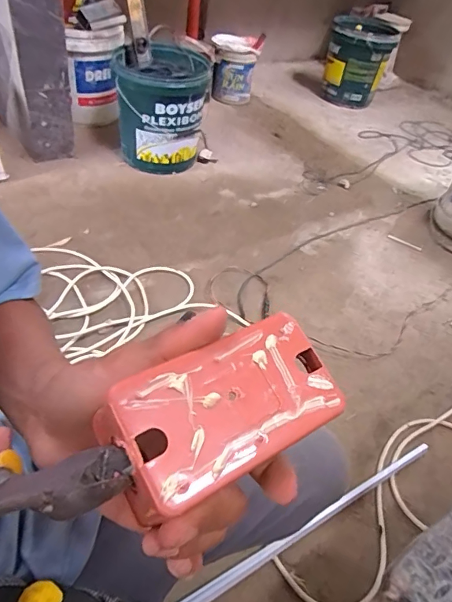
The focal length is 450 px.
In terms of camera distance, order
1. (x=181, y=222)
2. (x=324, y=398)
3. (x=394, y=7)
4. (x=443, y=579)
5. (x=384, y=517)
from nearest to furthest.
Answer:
(x=324, y=398), (x=443, y=579), (x=384, y=517), (x=181, y=222), (x=394, y=7)

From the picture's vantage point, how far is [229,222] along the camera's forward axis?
4.409ft

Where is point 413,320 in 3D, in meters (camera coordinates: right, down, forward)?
(0.469, 0.050, 1.120)

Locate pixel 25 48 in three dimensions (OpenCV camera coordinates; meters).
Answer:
(-0.550, -0.694, 1.229)

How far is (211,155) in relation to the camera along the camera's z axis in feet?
5.424

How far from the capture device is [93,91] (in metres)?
1.538

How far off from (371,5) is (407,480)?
7.657 feet

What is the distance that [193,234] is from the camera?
127.3 cm

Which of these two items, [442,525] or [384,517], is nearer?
[442,525]

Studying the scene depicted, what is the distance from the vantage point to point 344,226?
1.431m

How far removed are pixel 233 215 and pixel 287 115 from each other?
87.7 cm

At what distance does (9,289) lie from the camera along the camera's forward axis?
1.279 ft

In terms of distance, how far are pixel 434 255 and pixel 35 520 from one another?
1282 mm

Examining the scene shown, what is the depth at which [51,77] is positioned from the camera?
4.281ft

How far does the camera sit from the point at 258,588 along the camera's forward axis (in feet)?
2.223

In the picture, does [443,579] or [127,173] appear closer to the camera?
[443,579]

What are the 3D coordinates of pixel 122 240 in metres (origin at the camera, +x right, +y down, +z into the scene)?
(-0.276, -0.162, 1.198)

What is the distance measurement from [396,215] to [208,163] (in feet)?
2.164

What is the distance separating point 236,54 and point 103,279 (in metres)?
1.296

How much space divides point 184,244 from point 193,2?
4.271 ft

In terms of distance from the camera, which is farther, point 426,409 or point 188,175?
point 188,175

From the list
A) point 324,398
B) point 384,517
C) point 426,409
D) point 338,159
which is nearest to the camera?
point 324,398

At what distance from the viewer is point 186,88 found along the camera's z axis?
1.303m
